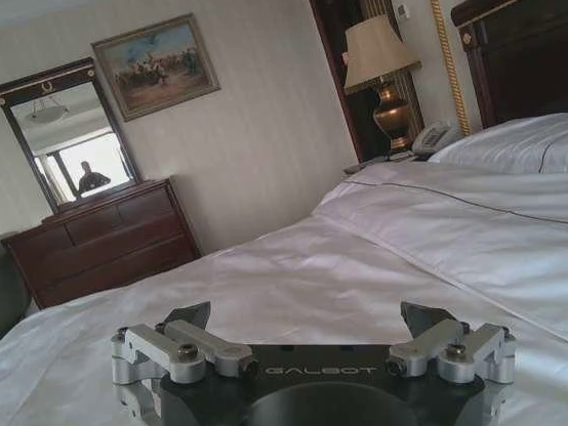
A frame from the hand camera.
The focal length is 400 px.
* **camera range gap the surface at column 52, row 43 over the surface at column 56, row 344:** 6.3 feet
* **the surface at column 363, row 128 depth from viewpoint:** 11.2 feet
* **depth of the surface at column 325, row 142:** 11.5 feet
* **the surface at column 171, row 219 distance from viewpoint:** 9.4 feet
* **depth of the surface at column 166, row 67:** 10.3 feet
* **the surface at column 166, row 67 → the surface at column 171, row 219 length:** 4.0 feet
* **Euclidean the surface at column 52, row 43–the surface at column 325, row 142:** 7.3 feet
